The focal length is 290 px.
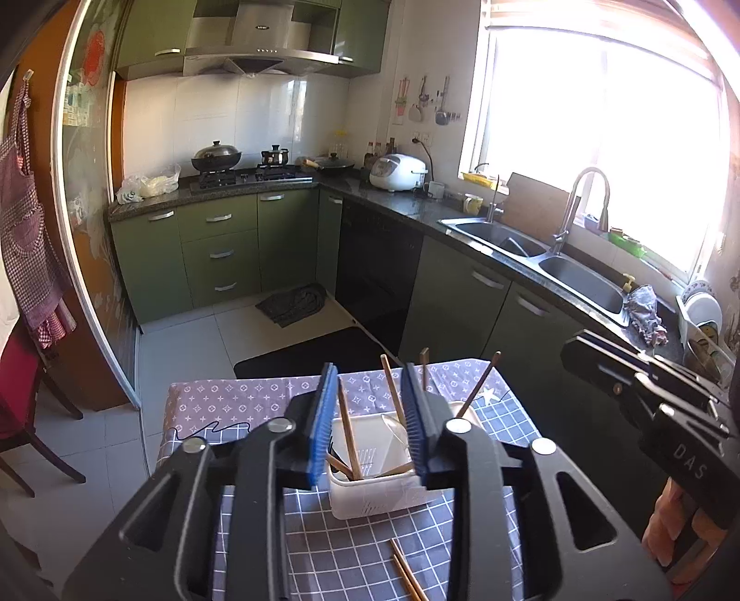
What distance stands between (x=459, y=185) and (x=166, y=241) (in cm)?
167.4

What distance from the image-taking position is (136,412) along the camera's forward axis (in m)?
0.953

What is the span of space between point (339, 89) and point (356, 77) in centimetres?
17.5

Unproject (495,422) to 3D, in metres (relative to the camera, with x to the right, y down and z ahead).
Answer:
(0.214, 0.201, 0.414)

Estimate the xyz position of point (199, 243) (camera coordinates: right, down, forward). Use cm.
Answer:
(-93.9, -33.4, 137.0)

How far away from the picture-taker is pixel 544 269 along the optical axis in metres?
0.895

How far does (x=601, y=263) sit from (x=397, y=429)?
1256 millimetres

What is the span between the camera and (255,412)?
0.390m

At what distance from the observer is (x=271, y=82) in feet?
4.895

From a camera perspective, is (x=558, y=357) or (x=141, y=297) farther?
(x=141, y=297)

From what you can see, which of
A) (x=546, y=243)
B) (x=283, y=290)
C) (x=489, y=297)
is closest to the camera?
(x=489, y=297)

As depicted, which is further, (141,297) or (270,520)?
(141,297)

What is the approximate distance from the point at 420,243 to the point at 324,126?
59.79 inches

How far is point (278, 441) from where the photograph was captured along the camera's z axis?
70 mm

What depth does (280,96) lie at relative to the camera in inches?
62.63

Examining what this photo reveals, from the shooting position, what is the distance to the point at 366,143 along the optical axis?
1.834 meters

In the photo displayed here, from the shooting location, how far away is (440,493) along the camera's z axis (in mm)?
277

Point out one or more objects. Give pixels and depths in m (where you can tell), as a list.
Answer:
- white slotted plastic caddy [370, 497]: 0.216 m
- grey checked tablecloth [333, 559]
